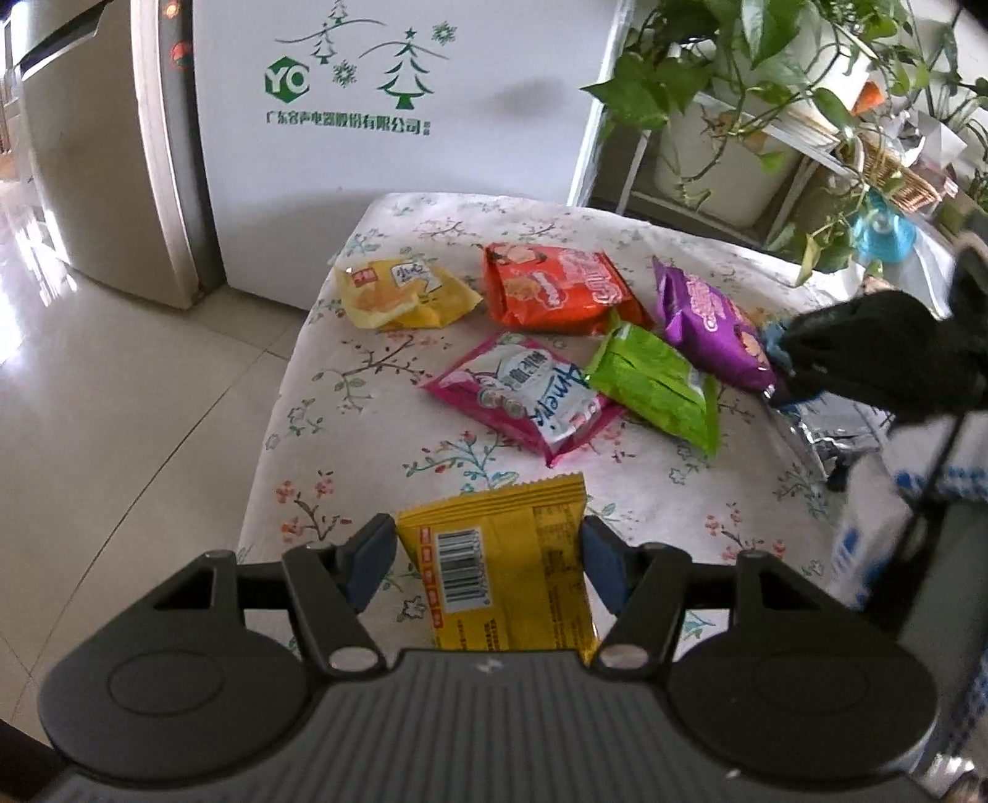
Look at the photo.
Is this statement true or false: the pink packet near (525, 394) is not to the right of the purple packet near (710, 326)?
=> True
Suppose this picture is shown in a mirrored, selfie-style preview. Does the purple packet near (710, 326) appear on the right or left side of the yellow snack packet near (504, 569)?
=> Left
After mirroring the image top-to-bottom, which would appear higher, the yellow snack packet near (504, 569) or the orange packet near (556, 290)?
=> The yellow snack packet
